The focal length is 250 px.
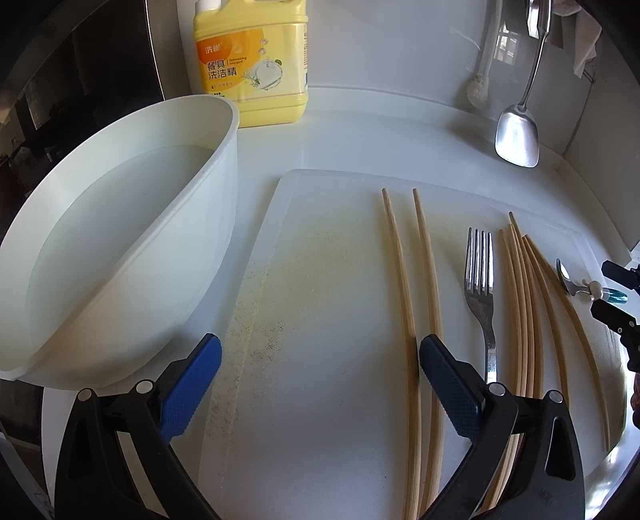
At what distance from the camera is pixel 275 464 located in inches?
3.30

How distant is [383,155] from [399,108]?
149mm

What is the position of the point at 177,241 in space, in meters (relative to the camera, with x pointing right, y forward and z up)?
(-0.057, 0.086, 0.010)

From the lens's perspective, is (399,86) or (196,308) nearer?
(196,308)

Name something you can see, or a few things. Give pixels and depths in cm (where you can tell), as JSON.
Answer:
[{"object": "fork", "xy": [480, 280], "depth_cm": 13.2}, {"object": "white cutting board", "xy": [320, 260], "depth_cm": 14.6}, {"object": "yellow detergent bottle", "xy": [251, 60]}]

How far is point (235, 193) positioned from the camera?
0.154 meters

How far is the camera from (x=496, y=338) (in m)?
0.114

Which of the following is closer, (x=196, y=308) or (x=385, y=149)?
(x=196, y=308)

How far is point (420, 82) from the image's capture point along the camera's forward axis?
27.2 centimetres

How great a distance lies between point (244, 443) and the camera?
3.51 inches

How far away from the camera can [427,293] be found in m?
0.133

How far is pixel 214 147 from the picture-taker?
0.653 ft

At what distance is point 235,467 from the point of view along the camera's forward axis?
8.1cm

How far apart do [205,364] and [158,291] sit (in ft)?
0.119

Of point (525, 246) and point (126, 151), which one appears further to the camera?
point (126, 151)

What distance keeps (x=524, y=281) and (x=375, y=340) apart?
12.4 cm

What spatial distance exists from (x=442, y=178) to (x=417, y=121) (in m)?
0.172

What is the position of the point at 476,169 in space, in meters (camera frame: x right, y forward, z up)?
(0.193, 0.240, 0.121)
